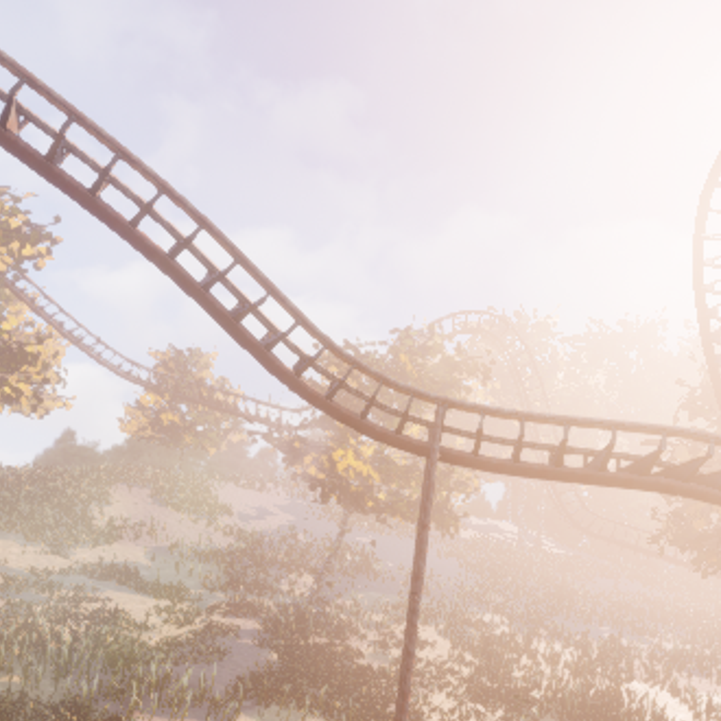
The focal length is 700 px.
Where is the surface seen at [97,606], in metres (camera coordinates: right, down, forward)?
(-11.60, 11.04, 30.91)

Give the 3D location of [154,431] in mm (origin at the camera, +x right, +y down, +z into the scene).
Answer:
(-16204, 5902, 55759)

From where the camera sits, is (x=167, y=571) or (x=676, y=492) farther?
(x=167, y=571)

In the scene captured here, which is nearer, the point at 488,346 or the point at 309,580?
the point at 309,580

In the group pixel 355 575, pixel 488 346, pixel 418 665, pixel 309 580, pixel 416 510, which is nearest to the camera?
pixel 418 665

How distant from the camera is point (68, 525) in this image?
1727 inches

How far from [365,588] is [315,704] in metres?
19.5

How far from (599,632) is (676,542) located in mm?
13649

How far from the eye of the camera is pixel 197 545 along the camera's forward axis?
43.8m

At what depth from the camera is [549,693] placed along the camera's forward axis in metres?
29.6

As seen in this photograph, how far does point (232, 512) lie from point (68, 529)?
52.1 feet

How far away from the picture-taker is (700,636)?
4372 cm

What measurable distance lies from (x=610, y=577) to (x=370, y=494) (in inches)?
1877

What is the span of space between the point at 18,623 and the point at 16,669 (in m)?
4.06

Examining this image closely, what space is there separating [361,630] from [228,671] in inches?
430

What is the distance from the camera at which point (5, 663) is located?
71.9ft

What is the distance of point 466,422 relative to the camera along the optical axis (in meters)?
69.8

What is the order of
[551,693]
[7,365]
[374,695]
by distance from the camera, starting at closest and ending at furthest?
[374,695] < [551,693] < [7,365]

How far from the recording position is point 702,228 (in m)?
23.4

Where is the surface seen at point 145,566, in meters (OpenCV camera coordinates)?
(-12.20, 11.98, 39.82)

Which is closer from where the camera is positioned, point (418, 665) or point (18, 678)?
point (18, 678)

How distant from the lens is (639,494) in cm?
6073

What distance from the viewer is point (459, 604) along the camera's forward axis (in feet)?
134
